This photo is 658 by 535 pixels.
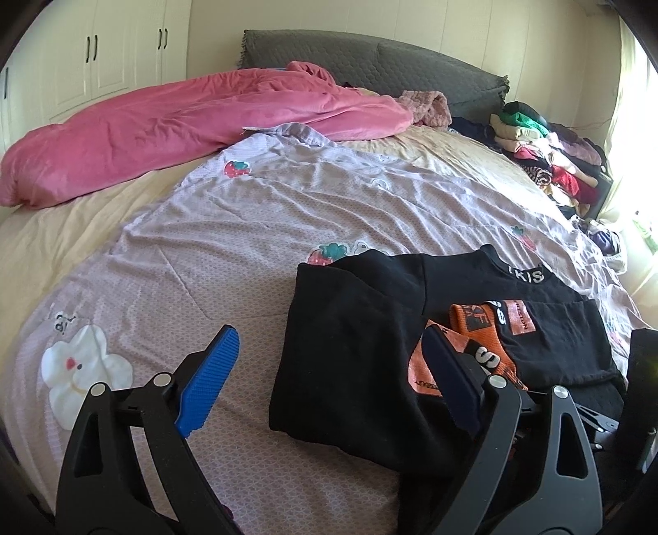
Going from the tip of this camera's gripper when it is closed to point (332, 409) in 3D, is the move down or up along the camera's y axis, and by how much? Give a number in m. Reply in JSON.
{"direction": "down", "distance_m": 0.052}

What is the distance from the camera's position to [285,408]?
137 mm

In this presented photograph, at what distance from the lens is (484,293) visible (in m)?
0.252

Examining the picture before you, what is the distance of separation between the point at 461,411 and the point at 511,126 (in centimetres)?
193.1

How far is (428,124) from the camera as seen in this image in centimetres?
130.6

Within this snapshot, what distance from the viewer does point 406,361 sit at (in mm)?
158

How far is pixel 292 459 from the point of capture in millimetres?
122

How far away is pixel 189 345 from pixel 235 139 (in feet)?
1.782

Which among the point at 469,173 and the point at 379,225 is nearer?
the point at 379,225

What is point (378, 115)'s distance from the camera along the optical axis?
0.797m

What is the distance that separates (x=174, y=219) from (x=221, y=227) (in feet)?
0.280

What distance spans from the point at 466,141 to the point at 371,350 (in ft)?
5.014

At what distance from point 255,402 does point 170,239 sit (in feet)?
0.713

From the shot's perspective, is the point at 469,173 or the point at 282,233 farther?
the point at 469,173

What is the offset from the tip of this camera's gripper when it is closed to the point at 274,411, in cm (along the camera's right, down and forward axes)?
(-3.4, 5.9, 0.7)

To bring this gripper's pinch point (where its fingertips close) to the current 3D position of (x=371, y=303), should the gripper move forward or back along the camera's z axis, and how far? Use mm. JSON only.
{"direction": "forward", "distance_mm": 68}

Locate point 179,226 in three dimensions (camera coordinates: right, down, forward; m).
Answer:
(-0.191, -0.046, 0.284)

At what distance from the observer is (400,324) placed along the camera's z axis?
0.601 ft

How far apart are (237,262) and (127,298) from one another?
0.425 ft

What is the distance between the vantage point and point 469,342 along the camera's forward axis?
0.617 ft

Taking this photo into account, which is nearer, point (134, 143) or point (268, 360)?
point (268, 360)

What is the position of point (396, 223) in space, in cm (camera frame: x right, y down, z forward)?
(9.0, -5.2, 32.5)

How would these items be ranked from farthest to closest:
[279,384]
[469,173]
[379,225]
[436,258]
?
[469,173] → [379,225] → [436,258] → [279,384]

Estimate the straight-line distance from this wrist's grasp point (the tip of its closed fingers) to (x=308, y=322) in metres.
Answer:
0.050

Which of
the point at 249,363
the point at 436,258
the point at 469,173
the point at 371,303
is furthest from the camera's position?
the point at 469,173

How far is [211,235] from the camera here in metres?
0.279

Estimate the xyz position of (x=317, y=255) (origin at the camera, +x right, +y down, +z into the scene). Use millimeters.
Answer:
(-12, -8, 274)
